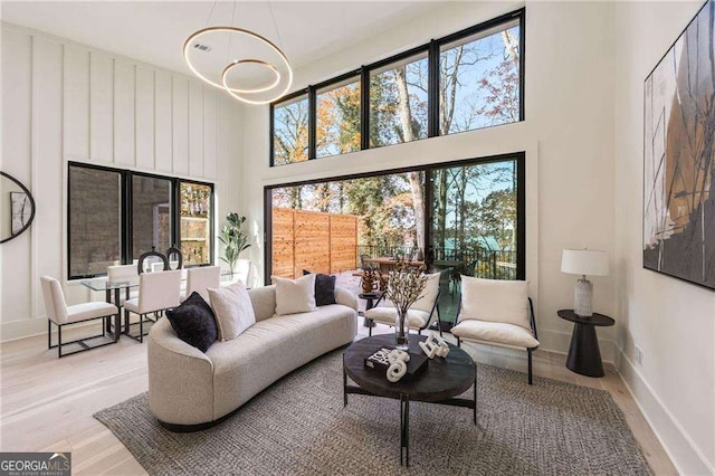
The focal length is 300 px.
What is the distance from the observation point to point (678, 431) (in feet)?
5.79

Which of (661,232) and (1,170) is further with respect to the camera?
(1,170)

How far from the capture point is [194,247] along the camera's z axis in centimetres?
582

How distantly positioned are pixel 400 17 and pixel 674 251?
411 centimetres

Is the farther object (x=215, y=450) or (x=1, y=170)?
(x=1, y=170)

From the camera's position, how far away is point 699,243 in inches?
61.9

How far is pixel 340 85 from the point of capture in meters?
5.17

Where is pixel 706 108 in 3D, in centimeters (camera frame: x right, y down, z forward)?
(178, -66, 154)

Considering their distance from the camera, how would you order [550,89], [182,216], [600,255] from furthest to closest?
[182,216] → [550,89] → [600,255]

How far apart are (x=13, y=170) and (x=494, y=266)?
6220mm

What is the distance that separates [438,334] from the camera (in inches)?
148

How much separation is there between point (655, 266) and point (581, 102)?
1.98 metres

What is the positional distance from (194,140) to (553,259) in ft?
19.9

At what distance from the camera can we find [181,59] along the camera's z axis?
16.4 ft

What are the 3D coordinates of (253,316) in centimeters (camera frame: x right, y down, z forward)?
(-105, 79, 304)

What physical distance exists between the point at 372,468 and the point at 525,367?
2064 millimetres

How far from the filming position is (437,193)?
13.3ft

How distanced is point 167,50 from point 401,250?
5183 mm

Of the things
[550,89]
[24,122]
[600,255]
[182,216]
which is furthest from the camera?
[182,216]

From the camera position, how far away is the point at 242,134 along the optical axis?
6.49 metres

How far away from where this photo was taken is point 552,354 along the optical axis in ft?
10.8

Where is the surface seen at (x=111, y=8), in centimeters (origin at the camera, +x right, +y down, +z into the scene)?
(-310, -289, 381)
